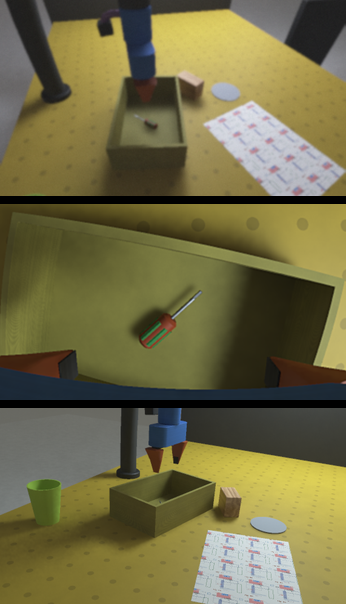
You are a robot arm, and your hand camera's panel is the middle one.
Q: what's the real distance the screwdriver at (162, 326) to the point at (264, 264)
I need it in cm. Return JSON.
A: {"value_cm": 11.8}
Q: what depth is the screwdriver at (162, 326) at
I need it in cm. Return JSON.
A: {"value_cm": 25.5}
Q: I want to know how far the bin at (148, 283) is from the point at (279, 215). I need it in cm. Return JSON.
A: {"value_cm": 15.2}
